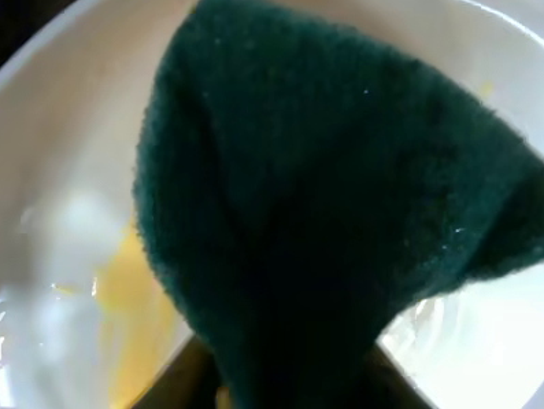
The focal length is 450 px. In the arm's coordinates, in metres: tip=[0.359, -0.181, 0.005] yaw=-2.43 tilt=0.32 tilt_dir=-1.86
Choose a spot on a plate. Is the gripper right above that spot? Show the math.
Plate: pixel (525, 7)
Going straight down, the gripper lands at: (270, 308)
Error right in the image ~ 0.055 m
Error up in the image ~ 0.067 m
Image right, in the arm's axes = (cos(yaw), sin(yaw)) = (cos(-2.43), sin(-2.43)) = (-0.757, -0.653)
Image up, in the arm's axes = (-sin(yaw), cos(yaw)) = (0.653, -0.757)
Move = error right * image right + error up * image up = 0.055 * (-0.757, -0.653) + 0.067 * (0.653, -0.757) = (0.002, -0.087) m
Target = tip + move = (0.359, -0.181) + (0.002, -0.087) = (0.361, -0.268) m
Length of the move = sqrt(0.002**2 + (-0.087)**2) = 0.087 m
Lined up (within 0.02 m)? 0.087 >= 0.02, so no
